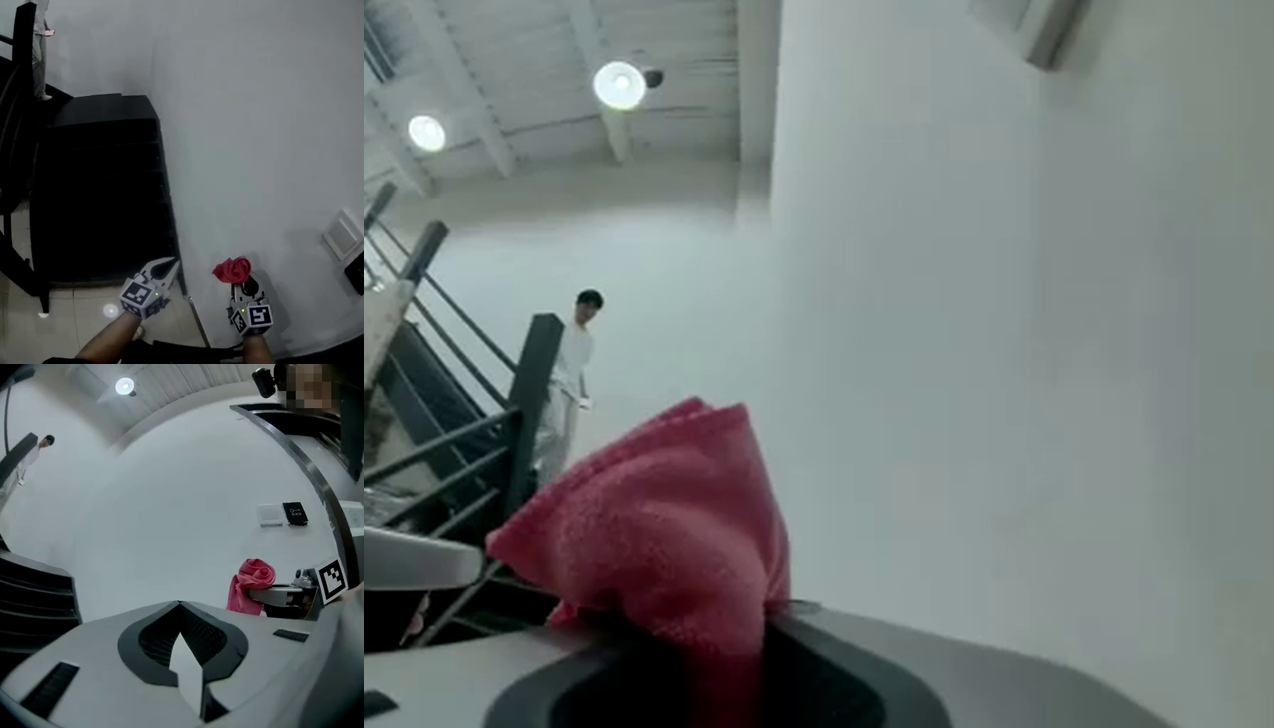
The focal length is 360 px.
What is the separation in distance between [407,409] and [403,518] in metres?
1.336

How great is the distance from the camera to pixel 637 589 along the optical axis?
66mm

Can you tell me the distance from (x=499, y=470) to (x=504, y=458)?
6.6cm

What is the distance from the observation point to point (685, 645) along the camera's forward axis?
64mm

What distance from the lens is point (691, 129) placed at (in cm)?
390.6

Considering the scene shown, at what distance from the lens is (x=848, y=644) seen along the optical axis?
67 mm

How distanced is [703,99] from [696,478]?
4.864 metres

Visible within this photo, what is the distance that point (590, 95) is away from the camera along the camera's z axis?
3.157m

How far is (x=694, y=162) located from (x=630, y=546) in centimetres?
487.6

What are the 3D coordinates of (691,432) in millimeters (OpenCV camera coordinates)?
(-32, 18, 87)

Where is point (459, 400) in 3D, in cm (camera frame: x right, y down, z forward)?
(-221.6, 15.3, 151.6)

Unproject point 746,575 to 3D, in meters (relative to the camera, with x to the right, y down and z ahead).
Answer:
(-0.016, 0.052, 0.077)

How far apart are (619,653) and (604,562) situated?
0.023 meters

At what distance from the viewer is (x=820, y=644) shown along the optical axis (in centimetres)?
6.7

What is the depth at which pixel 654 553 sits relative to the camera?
0.069m

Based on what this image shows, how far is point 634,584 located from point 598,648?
0.060ft

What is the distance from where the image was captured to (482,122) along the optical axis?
2694mm

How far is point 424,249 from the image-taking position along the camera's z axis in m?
1.656
